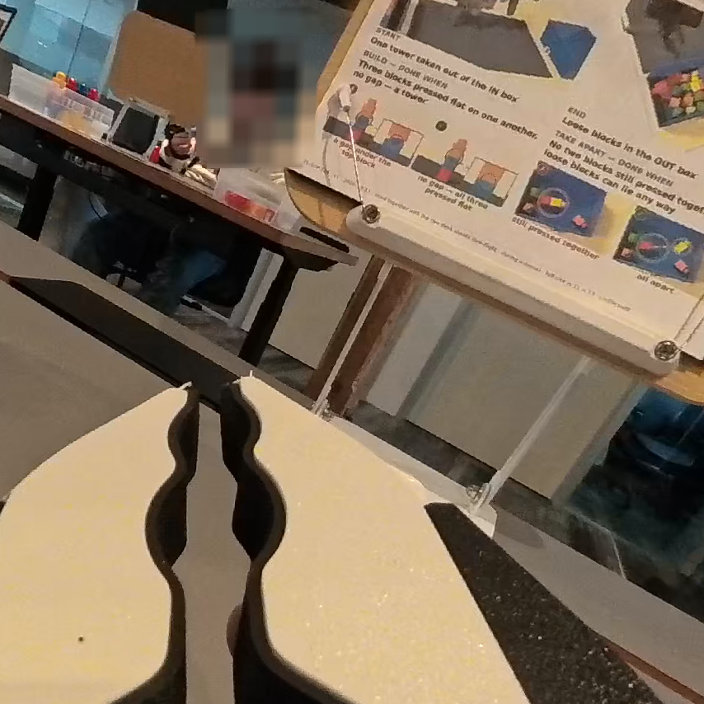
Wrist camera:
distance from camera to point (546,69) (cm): 48
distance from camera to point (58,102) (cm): 210
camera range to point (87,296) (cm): 61
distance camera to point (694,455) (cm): 387
